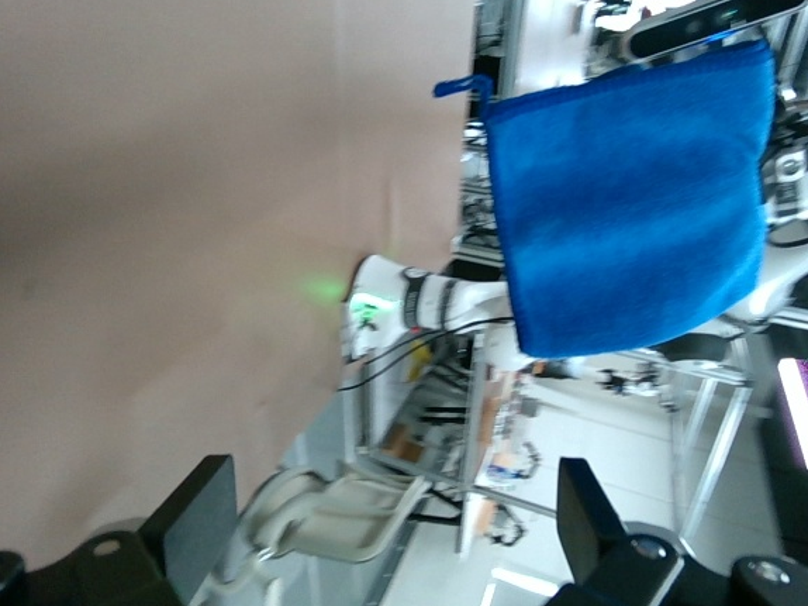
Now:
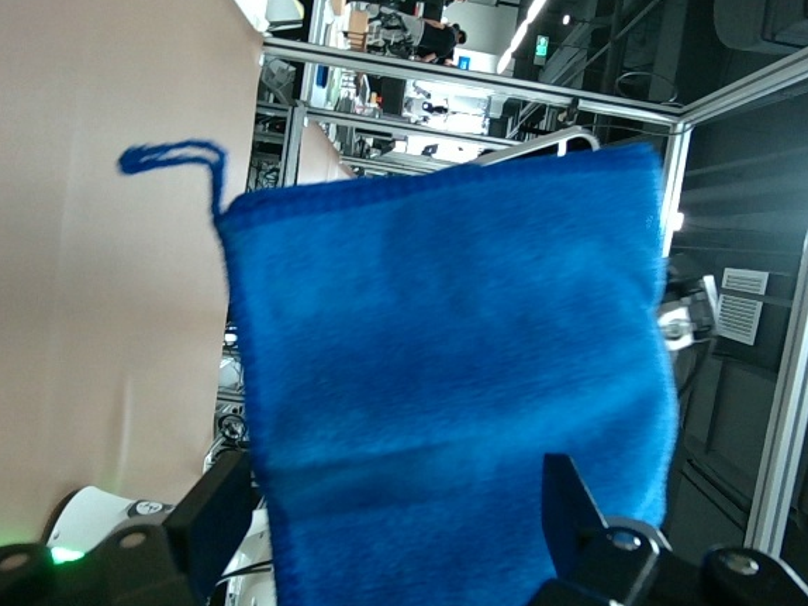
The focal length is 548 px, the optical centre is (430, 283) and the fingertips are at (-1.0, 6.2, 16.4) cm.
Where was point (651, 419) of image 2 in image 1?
[739, 226]
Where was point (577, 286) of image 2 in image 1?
[691, 143]
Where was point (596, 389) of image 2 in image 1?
[701, 206]
